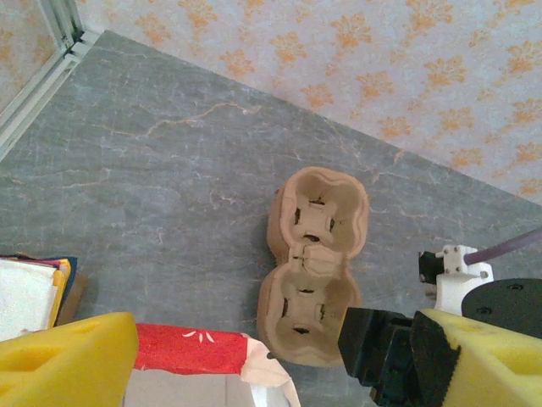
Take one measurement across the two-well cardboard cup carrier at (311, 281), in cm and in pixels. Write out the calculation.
Real size ≈ 21.4 cm
Endpoints: (302, 364), (325, 168)
Apparent size = sqrt((325 - 302)^2 + (364 - 168)^2) = 197 px
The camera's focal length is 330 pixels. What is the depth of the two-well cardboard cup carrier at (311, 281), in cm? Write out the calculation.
Distance = focal length * real size / apparent size = 330 * 21.4 / 197 = 35.8 cm
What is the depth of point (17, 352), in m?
0.071
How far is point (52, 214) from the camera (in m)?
0.416
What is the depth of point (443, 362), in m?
0.076
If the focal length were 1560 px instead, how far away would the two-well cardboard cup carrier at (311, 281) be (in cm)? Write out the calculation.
Distance = focal length * real size / apparent size = 1560 * 21.4 / 197 = 169.5 cm
